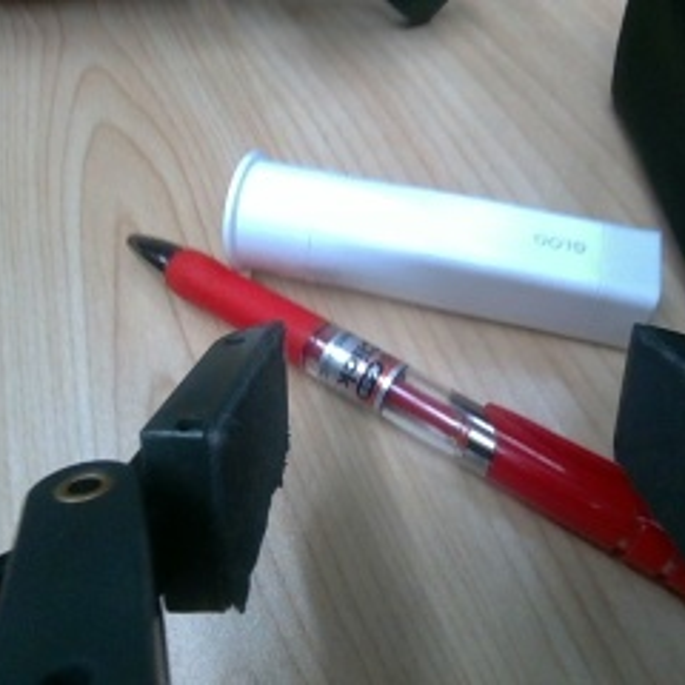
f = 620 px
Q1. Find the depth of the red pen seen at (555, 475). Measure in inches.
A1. Roughly 4.4 inches.

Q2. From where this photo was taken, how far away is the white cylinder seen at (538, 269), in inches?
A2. Roughly 4.9 inches.

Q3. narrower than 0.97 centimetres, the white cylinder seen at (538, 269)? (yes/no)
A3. No.

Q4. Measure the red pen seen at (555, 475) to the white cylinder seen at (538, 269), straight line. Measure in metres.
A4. Roughly 0.041 metres.

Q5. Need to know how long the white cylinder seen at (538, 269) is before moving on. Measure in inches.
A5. Roughly 3.5 inches.

